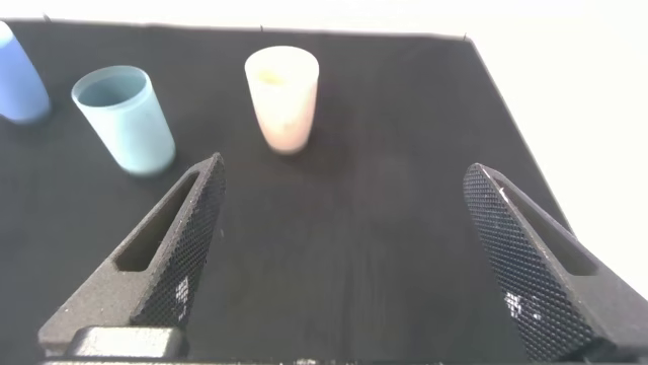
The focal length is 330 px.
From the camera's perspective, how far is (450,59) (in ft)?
1.926

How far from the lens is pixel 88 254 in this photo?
0.326 metres

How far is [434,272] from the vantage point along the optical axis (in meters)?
0.329

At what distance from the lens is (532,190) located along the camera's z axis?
40.0cm

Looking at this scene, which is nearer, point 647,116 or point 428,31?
point 647,116

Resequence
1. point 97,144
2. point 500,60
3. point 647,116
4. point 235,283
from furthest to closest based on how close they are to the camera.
point 500,60 → point 647,116 → point 97,144 → point 235,283

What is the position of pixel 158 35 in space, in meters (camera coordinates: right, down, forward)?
(-0.296, -0.272, 0.592)

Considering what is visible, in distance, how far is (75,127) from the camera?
43.8 centimetres

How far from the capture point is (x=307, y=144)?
0.434 metres

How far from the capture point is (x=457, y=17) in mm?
641

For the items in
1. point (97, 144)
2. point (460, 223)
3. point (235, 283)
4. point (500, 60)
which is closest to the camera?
point (235, 283)

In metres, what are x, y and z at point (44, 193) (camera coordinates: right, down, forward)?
(-0.317, 0.008, 0.371)

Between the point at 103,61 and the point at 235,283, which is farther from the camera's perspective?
the point at 103,61

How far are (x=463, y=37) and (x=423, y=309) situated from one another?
1.831 ft

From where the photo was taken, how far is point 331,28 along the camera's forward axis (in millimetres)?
642

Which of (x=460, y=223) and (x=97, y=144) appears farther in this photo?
(x=97, y=144)

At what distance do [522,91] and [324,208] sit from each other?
397mm

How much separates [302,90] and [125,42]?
0.433m

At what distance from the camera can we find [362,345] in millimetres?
284

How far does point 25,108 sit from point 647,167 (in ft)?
2.677

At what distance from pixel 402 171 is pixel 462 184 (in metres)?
0.074

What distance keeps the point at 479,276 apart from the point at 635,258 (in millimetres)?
174

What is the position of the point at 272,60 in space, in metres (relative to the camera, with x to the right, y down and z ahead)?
(-0.056, -0.145, 0.377)
